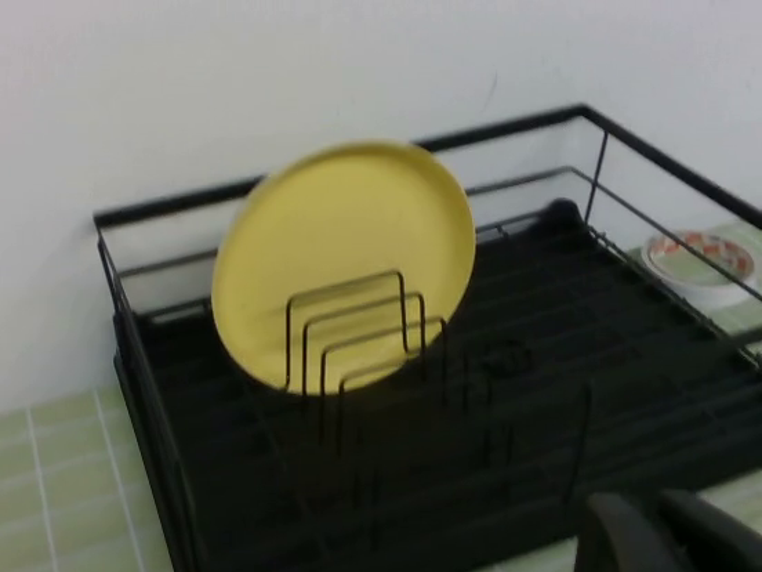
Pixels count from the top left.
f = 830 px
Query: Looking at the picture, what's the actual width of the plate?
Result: Approximately 20.0 cm.
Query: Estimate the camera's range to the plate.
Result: It's roughly 60.1 cm from the lens.
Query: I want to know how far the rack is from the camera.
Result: 46.4 cm, roughly.
